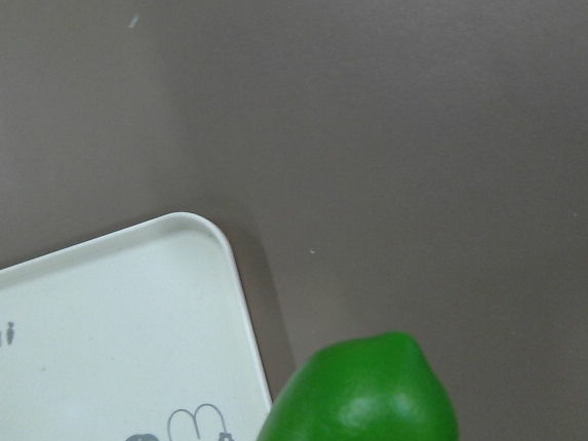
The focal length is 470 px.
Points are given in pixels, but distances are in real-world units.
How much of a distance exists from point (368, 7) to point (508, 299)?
182 mm

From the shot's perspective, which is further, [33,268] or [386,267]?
[33,268]

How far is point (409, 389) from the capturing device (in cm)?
12.5

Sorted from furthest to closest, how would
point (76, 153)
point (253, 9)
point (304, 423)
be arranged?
point (76, 153), point (253, 9), point (304, 423)

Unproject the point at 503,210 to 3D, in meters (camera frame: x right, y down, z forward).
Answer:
(0.111, -0.005, 0.252)

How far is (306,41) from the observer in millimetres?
286

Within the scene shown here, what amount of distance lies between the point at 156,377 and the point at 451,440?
23.6 cm

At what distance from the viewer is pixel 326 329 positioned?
0.923 ft

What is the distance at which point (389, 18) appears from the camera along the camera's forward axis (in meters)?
0.271

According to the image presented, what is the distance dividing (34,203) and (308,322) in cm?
22.3

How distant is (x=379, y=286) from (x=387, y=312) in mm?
15

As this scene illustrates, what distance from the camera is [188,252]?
30.9 centimetres

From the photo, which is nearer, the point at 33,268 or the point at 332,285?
the point at 332,285

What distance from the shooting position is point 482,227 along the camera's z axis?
25.5 centimetres

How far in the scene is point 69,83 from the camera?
0.341m

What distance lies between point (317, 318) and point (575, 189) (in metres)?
0.155

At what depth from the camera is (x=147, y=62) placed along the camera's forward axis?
1.053ft

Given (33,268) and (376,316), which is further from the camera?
(33,268)

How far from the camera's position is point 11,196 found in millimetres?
357

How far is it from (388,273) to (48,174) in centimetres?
25.2

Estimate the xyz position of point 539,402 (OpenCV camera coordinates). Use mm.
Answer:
(128, 95, 246)

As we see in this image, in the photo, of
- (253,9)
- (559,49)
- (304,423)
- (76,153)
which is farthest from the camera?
(76,153)

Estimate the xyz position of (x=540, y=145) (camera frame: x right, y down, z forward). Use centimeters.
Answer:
(12.8, -3.9, 24.7)
